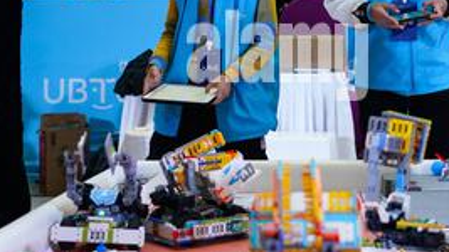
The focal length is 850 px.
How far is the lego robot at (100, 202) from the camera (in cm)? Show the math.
Opposite edges: (109, 134), (109, 246)
True size: about 19.2 cm
Size in the image = 246 - 134 = 112 px
Distance from the camera = focal length * true size / size in the image = 850 * 19.2 / 112 = 145.7 cm
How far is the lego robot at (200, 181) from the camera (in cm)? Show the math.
Opposite edges: (212, 131), (211, 241)
True size: about 19.6 cm
Size in the image = sqrt((212 - 211)^2 + (241 - 131)^2) = 110 px
Distance from the camera = focal length * true size / size in the image = 850 * 19.6 / 110 = 151.5 cm
